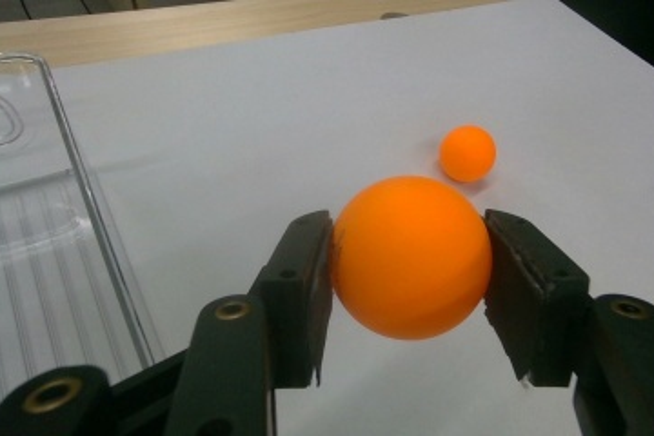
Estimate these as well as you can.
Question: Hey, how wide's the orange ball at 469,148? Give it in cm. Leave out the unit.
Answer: 3.8

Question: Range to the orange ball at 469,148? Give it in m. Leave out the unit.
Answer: 0.265

